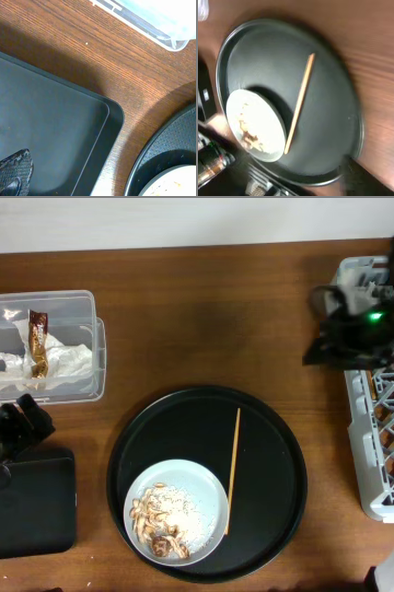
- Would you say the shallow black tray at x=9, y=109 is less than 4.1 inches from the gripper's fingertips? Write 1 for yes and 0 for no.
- 0
